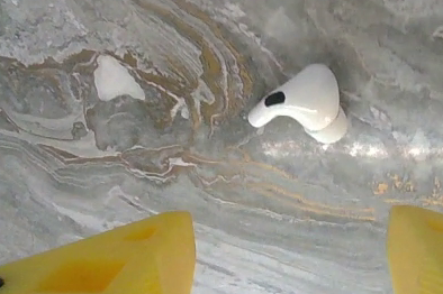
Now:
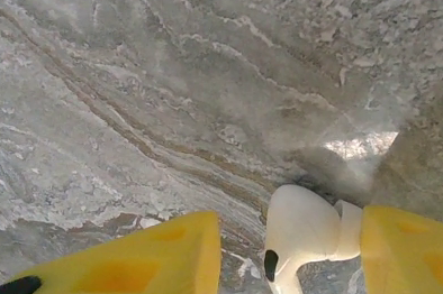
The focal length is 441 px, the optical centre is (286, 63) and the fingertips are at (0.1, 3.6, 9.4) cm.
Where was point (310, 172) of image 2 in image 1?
[247, 15]
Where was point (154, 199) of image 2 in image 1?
[115, 35]
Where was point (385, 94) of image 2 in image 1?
out of view
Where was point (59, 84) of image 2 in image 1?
out of view
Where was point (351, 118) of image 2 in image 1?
out of view
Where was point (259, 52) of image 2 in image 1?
out of view
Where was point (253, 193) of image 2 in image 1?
[199, 32]
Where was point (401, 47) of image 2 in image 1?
out of view
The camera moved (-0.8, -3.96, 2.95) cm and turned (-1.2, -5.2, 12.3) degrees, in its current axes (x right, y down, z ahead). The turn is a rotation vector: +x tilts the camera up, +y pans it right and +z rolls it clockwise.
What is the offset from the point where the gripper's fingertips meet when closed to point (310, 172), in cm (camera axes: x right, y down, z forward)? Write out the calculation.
Match in image 1: (247, 15)
Lens distortion: small
Corrected for the turn = (247, 15) rotated by (1.2, 5.2, -12.3) degrees = (276, 11)
Parallax in y = 11 - 172 = -161 px
Pixels from centre = 11 - 63 = -52 px
Depth = (focal length * move down - pixels from centre * move ahead) / parallax = (441 * (-3.96) - (-52) * 2.95) / (-161) = (-1746.36 - (-153.4)) / (-161) = -1592.96 / (-161) = 9.9 cm
Right of the camera = (x - centre x) * depth / focal length = (310 - 286) * 9.9 / 441 = 0.5 cm
Down from the camera = (y - centre y) * depth / focal length = (172 - 63) * 9.9 / 441 = 2.4 cm
From the fingertips = (right, down, depth) - fingertips = (0.5, 2.4, 9.9) - (0.1, 3.6, 9.4) = (0.4, -1.2, 0.5) cm
Is that point where the fingertips would close? maybe
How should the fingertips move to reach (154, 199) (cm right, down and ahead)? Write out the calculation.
Match in image 1: (115, 35)
Lens distortion: small
Corrected for the turn = (115, 35) rotated by (1.2, 5.2, -12.3) degrees = (156, 59)
Parallax in y = 59 - 199 = -140 px
Pixels from centre = 59 - 63 = -4 px
Depth = (focal length * move down - pixels from centre * move ahead) / parallax = (441 * (-3.96) - (-4) * 2.95) / (-140) = (-1746.36 - (-11.8)) / (-140) = -1734.56 / (-140) = 12.4 cm
Right of the camera = (x - centre x) * depth / focal length = (154 - 286) * 12.4 / 441 = -3.7 cm
Down from the camera = (y - centre y) * depth / focal length = (199 - 63) * 12.4 / 441 = 3.8 cm
From the fingertips = (right, down, depth) - fingertips = (-3.7, 3.8, 12.4) - (0.1, 3.6, 9.4) = (-3.8, 0.2, 3.0) cm
Is that point where the fingertips would close? no
